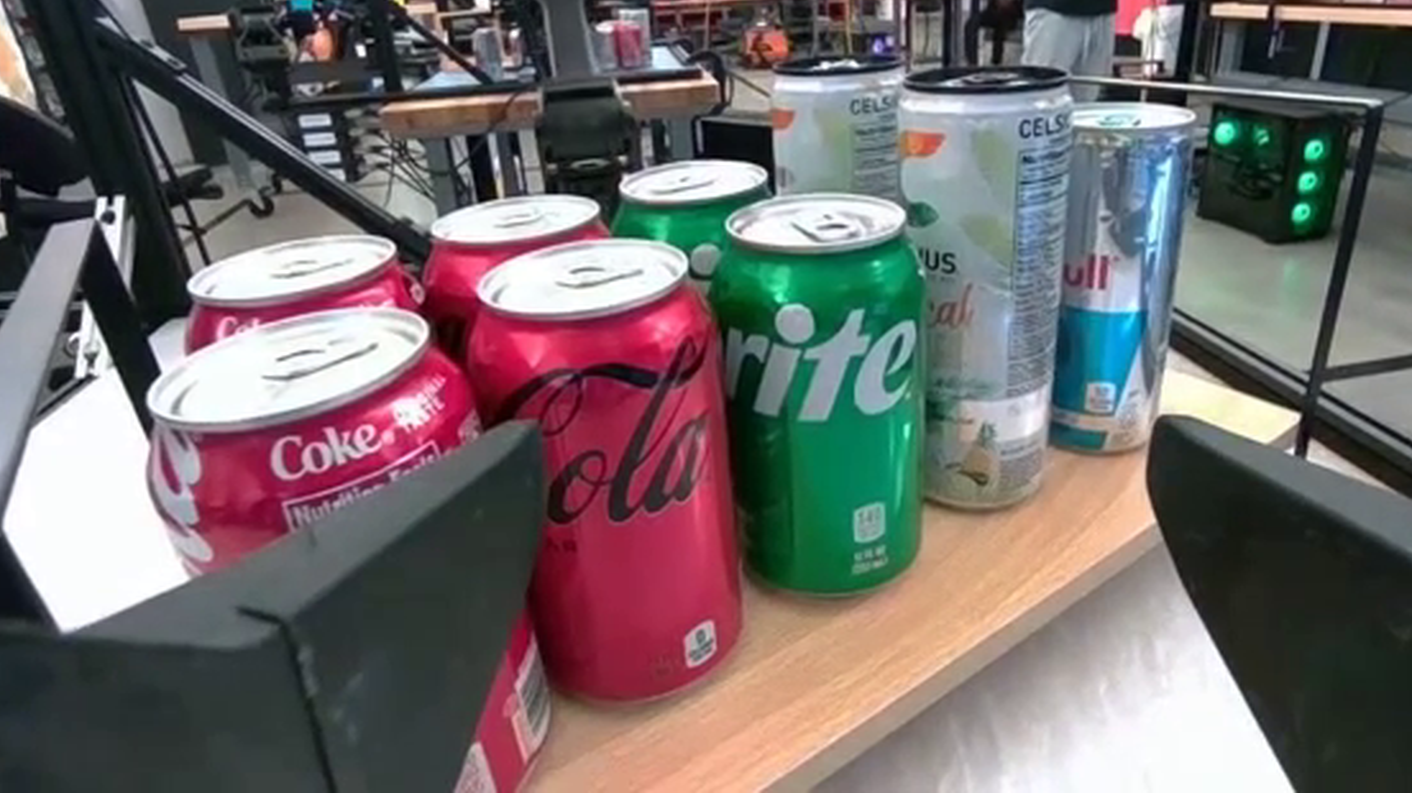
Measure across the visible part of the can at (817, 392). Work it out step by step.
Real size ≈ 13.1 cm
Opposite edges: (817, 195), (817, 594)
Apparent size = 594 - 195 = 399 px
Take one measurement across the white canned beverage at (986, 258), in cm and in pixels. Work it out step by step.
Real size ≈ 15.8 cm
Opposite edges: (986, 70), (986, 507)
Apparent size = 507 - 70 = 437 px
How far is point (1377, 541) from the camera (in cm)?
7.0
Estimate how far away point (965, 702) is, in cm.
28.2
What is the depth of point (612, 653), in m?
0.236
